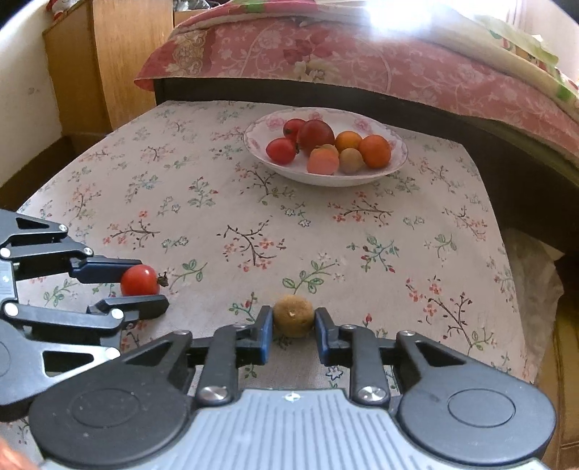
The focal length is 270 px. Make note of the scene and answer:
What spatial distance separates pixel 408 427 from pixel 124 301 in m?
0.153

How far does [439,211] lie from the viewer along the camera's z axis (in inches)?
9.68

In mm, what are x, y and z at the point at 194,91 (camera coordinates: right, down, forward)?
(-190, -313, 436)

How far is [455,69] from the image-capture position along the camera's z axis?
279 mm

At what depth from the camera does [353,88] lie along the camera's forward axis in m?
0.355

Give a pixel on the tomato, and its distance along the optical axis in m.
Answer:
[139,280], 0.156 m

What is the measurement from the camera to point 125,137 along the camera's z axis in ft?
1.148

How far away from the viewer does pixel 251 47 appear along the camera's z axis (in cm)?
36.4

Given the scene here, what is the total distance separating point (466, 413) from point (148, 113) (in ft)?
1.876

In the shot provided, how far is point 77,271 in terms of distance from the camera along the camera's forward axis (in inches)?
5.02

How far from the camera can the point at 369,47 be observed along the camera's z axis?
0.312m

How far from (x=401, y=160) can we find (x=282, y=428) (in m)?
0.268

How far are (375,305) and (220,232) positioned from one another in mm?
136

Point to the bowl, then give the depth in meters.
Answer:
(398, 152), 0.267 meters

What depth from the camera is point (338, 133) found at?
12.98 inches

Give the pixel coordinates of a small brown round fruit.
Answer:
(293, 320)

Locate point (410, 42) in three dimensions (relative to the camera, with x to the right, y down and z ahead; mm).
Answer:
(181, -318, 289)

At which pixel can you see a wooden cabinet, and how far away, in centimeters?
(109, 54), 51.6 centimeters

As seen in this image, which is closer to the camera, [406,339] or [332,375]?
[406,339]

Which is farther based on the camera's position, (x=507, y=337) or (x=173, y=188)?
(x=173, y=188)
